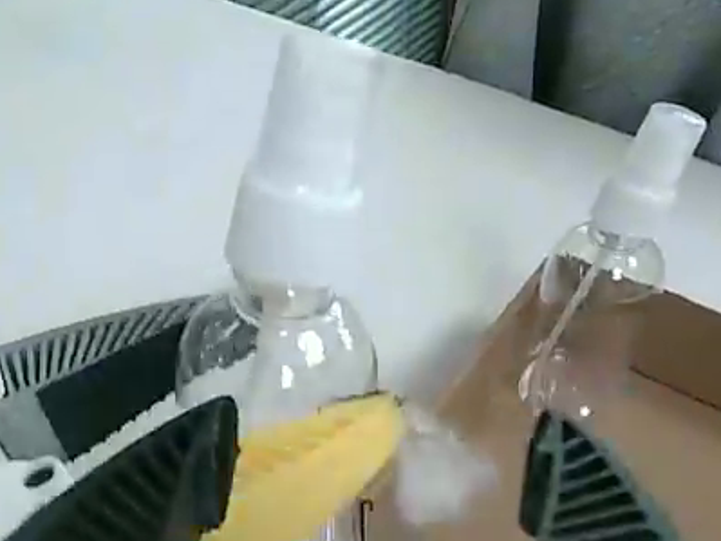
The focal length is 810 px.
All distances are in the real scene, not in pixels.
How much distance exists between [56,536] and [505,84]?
0.565 meters

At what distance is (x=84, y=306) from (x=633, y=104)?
1.223 feet

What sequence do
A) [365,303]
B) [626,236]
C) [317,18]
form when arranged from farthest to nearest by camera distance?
[317,18] > [365,303] > [626,236]

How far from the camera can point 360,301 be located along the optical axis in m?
0.440

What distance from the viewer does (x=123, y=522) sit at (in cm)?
10.0

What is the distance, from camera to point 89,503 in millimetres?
101

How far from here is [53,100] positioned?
1.860 ft

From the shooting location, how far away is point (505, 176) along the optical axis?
0.520 metres

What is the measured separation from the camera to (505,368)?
381mm

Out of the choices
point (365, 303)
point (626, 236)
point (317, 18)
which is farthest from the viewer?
point (317, 18)

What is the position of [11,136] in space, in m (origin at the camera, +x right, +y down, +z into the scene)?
(-0.235, -0.090, 0.537)

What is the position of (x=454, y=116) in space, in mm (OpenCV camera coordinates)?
(63, -104, 564)

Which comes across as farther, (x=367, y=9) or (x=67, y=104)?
(x=367, y=9)

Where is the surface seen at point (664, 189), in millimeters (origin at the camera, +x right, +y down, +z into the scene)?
(105, -28, 295)

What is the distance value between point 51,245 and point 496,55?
1.109 ft

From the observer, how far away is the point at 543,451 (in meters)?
0.118

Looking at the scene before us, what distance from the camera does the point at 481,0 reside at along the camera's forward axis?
57.9 centimetres

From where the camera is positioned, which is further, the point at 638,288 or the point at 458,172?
the point at 458,172

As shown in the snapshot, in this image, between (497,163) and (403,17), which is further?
(403,17)

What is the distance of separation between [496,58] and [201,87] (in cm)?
21.3

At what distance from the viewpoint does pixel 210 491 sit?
119 mm

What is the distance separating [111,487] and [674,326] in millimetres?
335

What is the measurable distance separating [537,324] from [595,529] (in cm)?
25.5
